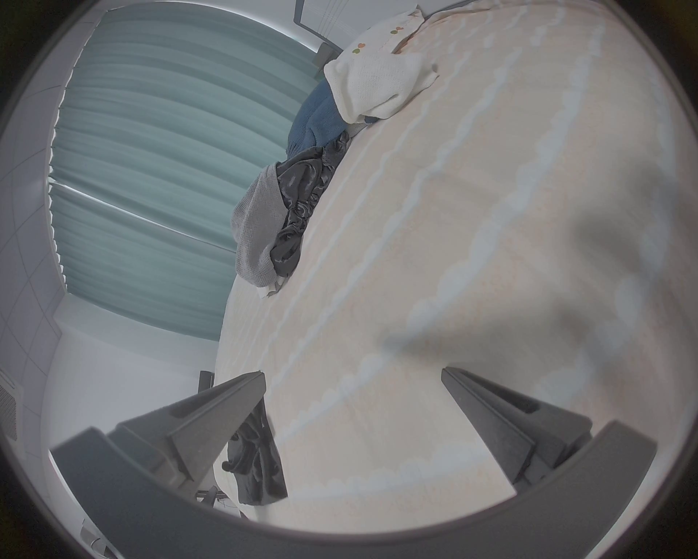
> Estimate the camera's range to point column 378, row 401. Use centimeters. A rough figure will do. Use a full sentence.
Point column 378, row 401 sits 11 centimeters from the camera.
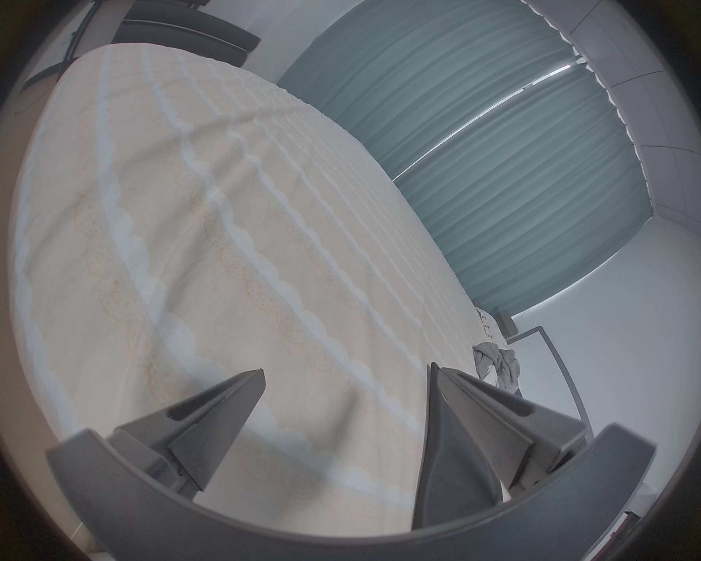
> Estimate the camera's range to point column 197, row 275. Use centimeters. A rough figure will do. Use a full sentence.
Point column 197, row 275 sits 9 centimeters from the camera.
